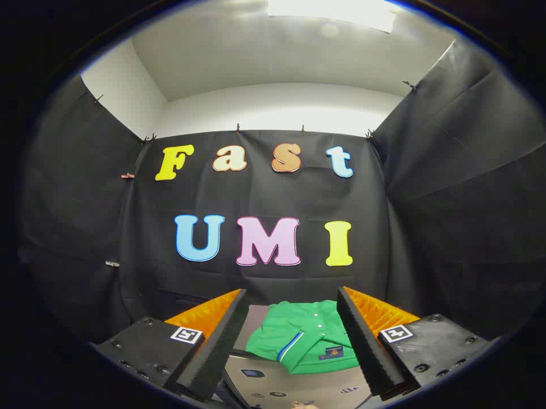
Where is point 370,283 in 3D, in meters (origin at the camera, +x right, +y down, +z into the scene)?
(0.555, 0.525, 0.882)

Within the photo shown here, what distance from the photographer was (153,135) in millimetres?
1469

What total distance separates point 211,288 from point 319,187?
965 mm

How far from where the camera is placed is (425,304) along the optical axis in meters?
0.553

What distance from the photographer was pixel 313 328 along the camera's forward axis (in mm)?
296

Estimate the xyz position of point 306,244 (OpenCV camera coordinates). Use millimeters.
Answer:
(189, 261, 1023)

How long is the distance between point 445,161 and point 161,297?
1599 mm

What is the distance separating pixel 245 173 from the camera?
121.0cm

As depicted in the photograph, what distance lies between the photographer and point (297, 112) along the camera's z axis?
164.4 cm

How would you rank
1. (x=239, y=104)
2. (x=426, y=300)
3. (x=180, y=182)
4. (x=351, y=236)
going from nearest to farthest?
(x=426, y=300), (x=351, y=236), (x=180, y=182), (x=239, y=104)

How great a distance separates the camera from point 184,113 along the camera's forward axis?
1.856 meters

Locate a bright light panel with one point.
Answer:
(333, 10)

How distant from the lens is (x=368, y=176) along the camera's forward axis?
1166 mm

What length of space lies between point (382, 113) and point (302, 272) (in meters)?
2.115

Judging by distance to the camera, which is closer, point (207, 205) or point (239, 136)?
point (207, 205)

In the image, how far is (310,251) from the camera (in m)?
1.004

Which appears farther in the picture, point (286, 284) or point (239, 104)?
point (239, 104)

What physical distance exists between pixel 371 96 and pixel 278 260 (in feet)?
8.190
